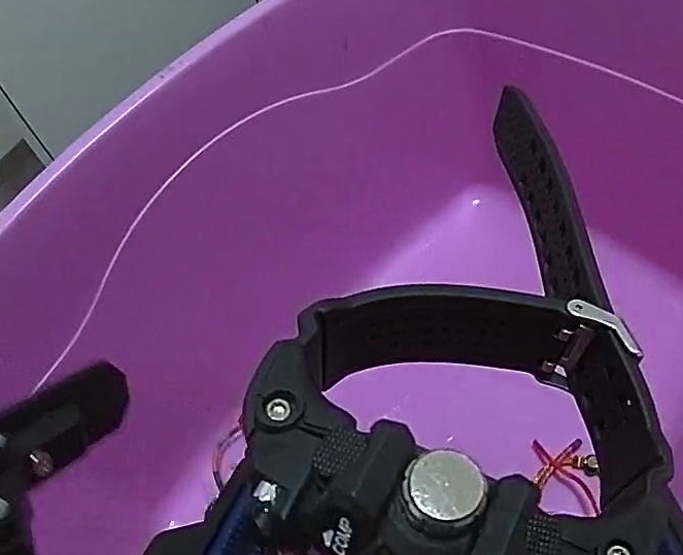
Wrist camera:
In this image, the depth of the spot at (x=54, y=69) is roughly 102.7 cm.
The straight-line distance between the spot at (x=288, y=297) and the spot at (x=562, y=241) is 23.8 cm.
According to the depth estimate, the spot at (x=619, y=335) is 10.3 cm from the camera.
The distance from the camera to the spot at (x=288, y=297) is 34.6 cm.
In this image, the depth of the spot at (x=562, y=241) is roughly 12.1 cm.
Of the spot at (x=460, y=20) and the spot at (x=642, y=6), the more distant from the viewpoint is the spot at (x=460, y=20).
